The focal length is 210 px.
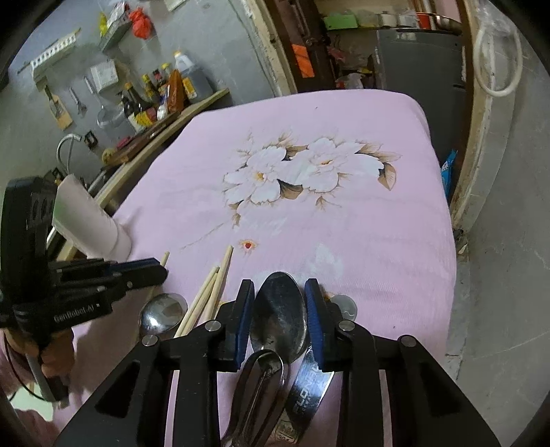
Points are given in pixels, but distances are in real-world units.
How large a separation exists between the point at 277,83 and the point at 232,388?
0.82 metres

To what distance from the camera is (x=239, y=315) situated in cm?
8.7

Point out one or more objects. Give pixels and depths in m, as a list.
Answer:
- spoon (278, 315): 0.108 m

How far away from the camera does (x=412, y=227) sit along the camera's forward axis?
127mm

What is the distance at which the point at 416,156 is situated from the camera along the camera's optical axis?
0.16 metres

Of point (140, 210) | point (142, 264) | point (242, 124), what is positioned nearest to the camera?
point (142, 264)

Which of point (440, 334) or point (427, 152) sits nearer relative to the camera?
point (440, 334)

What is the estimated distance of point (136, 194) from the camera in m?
0.32

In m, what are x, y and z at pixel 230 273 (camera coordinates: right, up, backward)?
(-0.033, -0.030, -0.150)

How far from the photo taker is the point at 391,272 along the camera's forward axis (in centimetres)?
11.4

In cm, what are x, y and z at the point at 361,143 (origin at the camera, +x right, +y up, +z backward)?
(9.0, 9.4, -19.9)

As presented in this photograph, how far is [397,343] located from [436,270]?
0.07m

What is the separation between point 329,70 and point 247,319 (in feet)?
5.24

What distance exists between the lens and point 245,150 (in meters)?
0.27

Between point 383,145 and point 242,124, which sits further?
point 242,124

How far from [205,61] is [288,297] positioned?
35.42 inches

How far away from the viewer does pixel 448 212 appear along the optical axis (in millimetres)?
127

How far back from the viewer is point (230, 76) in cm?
63.4
